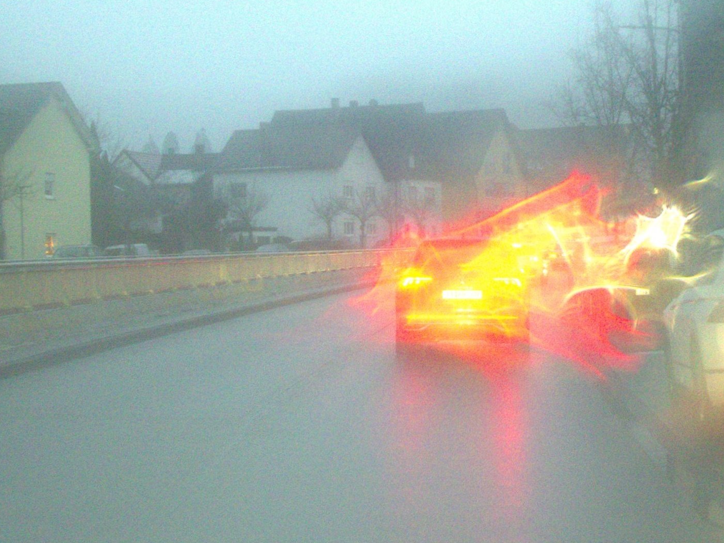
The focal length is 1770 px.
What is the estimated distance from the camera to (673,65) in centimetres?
2498

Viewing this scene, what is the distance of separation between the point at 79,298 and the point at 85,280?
19.0 inches

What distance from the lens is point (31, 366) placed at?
19971 mm

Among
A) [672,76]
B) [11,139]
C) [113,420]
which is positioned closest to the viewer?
[113,420]

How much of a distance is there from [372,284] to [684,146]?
5.16m

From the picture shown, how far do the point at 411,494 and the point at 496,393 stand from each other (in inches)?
457

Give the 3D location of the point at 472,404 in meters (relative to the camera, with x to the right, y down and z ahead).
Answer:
(1.41, 1.69, 22.56)

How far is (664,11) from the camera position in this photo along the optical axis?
81.6 ft

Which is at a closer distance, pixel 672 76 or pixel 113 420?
pixel 113 420

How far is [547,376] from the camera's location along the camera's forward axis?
73.9 ft

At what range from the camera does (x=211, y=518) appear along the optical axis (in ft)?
32.1

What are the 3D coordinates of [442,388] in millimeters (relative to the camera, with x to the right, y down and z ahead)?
(1032, 1486, 22551)

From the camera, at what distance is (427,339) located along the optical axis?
22.7 m

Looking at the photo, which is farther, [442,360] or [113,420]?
[442,360]

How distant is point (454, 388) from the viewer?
2255 cm

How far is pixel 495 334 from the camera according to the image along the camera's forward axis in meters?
22.6

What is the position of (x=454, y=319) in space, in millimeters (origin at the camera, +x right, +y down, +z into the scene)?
(1185, 610, 22622)

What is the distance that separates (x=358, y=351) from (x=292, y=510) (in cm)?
1261

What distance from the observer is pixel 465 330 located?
22628 millimetres

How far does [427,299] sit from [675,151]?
473cm

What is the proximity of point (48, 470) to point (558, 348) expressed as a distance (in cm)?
1181

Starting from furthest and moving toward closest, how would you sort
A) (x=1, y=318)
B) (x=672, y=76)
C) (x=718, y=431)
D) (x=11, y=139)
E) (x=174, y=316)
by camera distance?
(x=11, y=139)
(x=174, y=316)
(x=672, y=76)
(x=1, y=318)
(x=718, y=431)

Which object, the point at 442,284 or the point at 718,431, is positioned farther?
the point at 442,284
